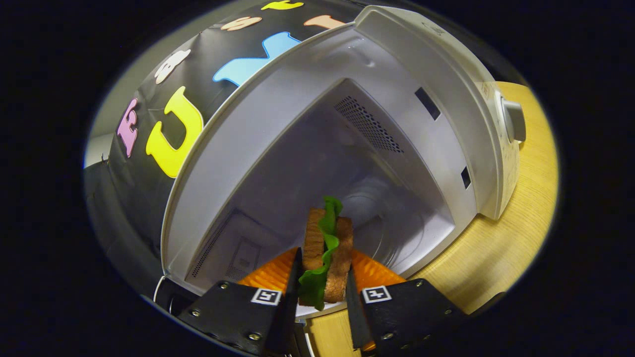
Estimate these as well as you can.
Estimate the camera's range to the surface at 282,274.
a. 47 mm b. 25 mm c. 159 mm d. 86 mm
Answer:
d. 86 mm
distance camera the surface at 259,67
a. 361 mm b. 108 mm c. 198 mm d. 59 mm
Answer:
a. 361 mm
So how far is the surface at 282,274 from the surface at 333,279?
a. 94 mm b. 58 mm c. 36 mm d. 22 mm
Answer:
c. 36 mm
quick q: the surface at 429,143 farther from cam than the surface at 312,245?
a. No b. Yes
Answer:
a. No
How far does the surface at 297,261 lie from the point of view of this shot?
a. 280 mm b. 110 mm c. 449 mm d. 175 mm
Answer:
b. 110 mm
